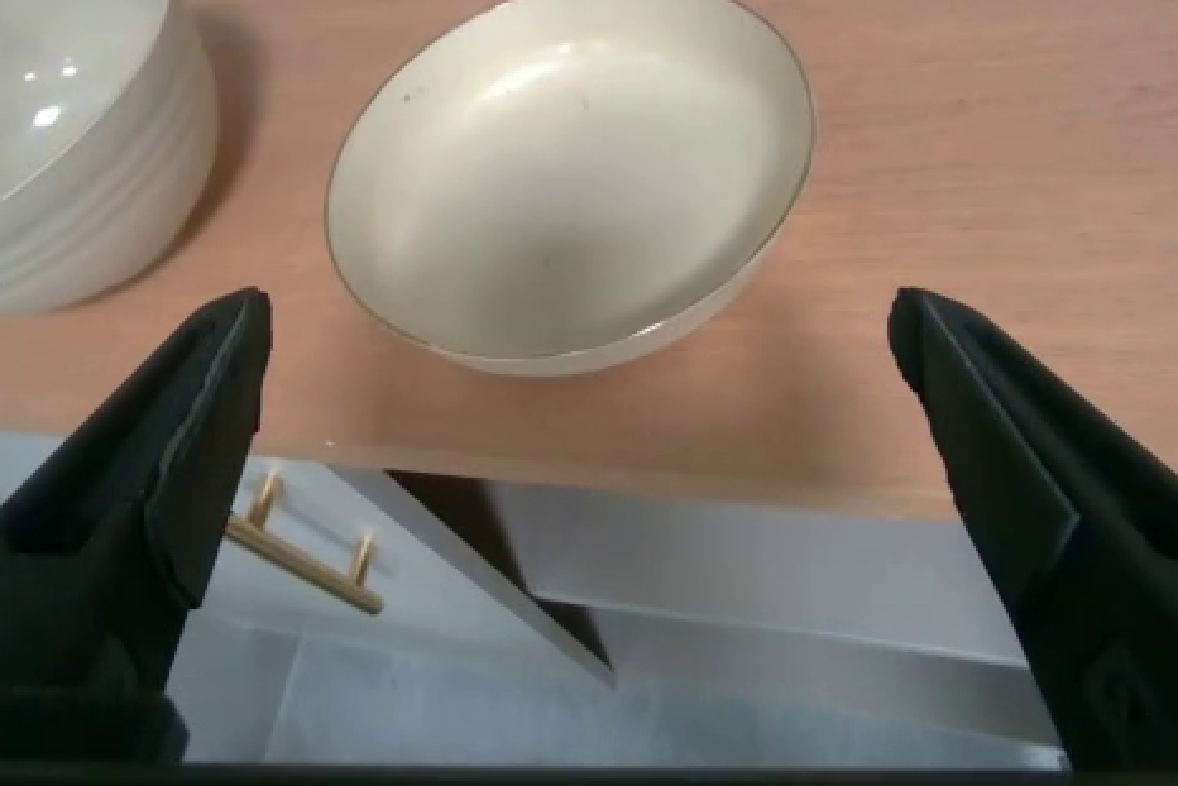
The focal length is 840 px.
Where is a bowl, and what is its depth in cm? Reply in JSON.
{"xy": [570, 175], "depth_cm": 28.1}
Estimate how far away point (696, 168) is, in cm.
26.6
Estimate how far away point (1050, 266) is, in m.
0.22
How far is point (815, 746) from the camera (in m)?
0.77
